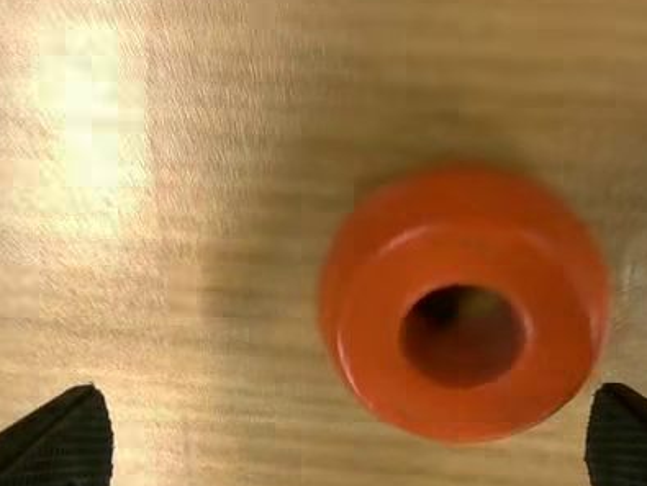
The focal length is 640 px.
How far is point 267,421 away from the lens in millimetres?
127

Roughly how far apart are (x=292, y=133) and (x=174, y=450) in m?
0.072

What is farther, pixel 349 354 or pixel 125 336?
pixel 125 336

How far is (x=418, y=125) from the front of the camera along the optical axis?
0.098 m

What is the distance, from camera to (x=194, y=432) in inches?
5.14

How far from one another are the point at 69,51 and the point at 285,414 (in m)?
0.076

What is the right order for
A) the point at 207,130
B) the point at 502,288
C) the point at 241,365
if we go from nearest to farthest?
the point at 502,288 → the point at 207,130 → the point at 241,365

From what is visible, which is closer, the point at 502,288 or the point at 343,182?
the point at 502,288

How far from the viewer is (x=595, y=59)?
3.55 inches

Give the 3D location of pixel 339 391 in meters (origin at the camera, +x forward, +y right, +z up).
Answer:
(0.122, 0.003, -0.028)

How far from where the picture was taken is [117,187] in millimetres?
108

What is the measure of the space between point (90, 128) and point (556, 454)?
10.3 centimetres

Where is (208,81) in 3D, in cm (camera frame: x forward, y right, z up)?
(9.8, -1.8, 2.5)

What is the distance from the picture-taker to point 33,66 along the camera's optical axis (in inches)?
3.94

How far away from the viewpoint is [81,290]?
11.8 cm

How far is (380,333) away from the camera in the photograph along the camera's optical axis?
87mm

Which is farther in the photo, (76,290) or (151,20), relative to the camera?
(76,290)

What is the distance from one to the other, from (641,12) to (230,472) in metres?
0.113

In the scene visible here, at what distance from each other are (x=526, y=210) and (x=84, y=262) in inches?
3.04

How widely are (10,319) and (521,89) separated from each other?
101mm

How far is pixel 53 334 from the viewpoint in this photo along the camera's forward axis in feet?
0.405

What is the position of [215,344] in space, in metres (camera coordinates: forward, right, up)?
(0.120, -0.020, -0.019)

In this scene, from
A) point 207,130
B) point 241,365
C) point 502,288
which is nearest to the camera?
point 502,288
